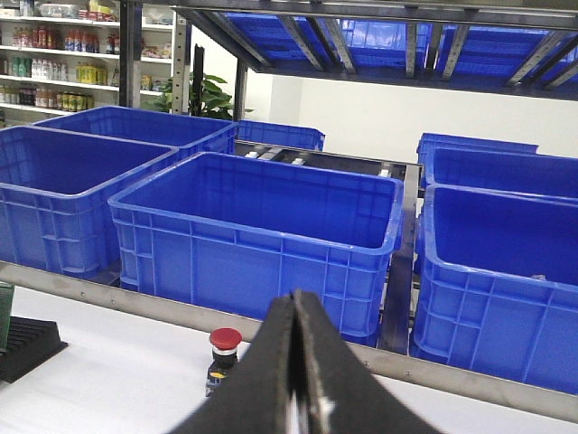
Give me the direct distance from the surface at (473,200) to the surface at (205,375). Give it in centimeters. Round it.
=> 55 centimeters.
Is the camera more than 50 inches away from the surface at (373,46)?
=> Yes.
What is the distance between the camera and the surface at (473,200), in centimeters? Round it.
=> 82 centimeters.
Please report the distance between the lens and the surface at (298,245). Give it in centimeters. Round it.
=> 60 centimeters.
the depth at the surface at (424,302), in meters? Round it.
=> 0.60 meters.
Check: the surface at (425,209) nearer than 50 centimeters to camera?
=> No.
